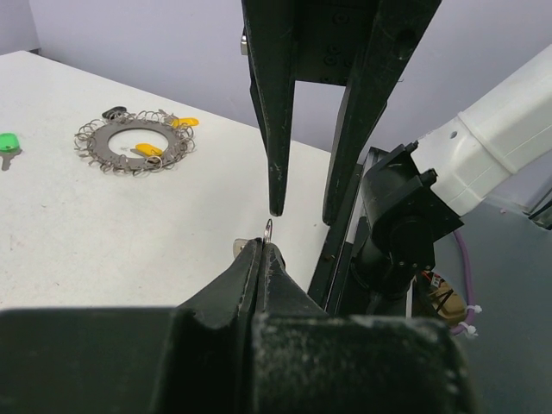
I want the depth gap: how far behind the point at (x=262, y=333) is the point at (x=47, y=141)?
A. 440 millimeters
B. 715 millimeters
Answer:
A
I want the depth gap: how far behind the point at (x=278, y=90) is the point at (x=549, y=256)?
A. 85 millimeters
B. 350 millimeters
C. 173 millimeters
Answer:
B
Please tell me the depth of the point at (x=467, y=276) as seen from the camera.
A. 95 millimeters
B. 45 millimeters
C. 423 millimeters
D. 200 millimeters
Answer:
C
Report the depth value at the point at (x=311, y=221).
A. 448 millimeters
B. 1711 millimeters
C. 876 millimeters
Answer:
A
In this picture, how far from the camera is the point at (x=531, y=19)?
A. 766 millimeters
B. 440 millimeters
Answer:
B
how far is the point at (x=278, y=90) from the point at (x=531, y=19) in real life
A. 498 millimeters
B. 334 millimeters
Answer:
A
